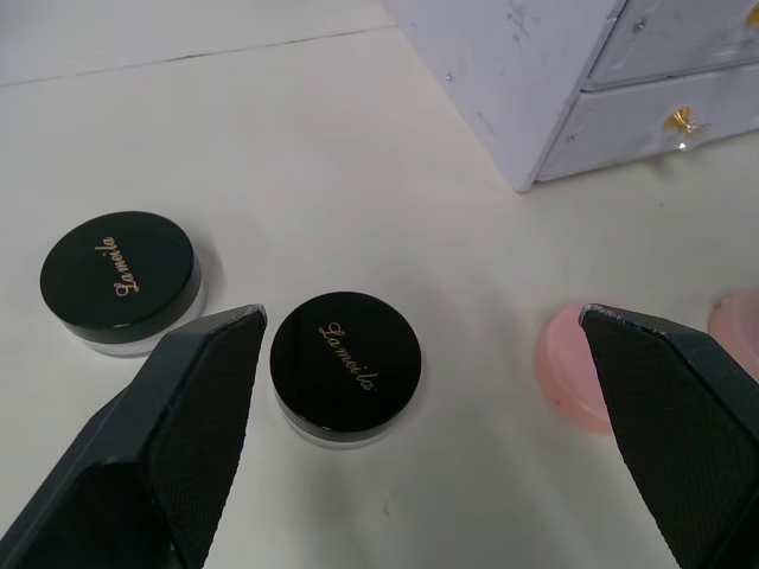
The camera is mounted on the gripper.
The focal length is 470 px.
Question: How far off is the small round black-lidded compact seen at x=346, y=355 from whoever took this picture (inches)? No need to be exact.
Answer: Around 6 in.

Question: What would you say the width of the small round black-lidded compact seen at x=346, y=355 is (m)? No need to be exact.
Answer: Around 0.05 m.

